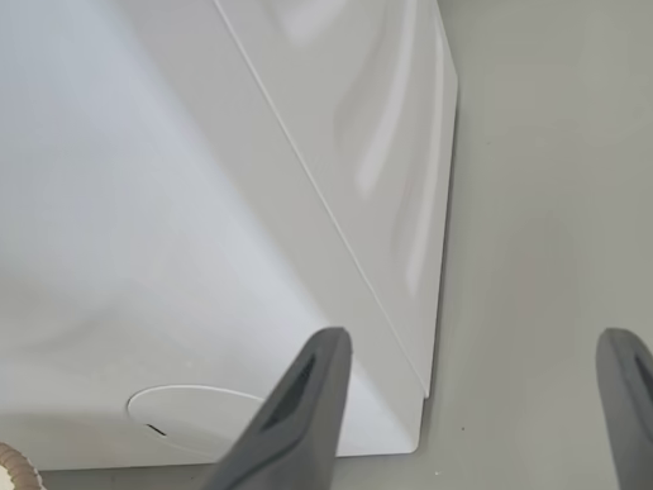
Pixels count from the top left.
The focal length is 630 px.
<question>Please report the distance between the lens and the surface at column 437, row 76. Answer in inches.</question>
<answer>about 20.5 in</answer>
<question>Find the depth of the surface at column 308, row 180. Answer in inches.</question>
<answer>about 10.8 in</answer>
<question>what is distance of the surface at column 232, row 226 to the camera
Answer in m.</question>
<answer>about 0.237 m</answer>
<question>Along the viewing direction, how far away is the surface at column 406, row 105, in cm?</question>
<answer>about 42.6 cm</answer>
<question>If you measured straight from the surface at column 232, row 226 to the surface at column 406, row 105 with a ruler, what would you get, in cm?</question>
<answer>about 22.7 cm</answer>
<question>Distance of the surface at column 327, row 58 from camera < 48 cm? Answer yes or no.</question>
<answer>yes</answer>
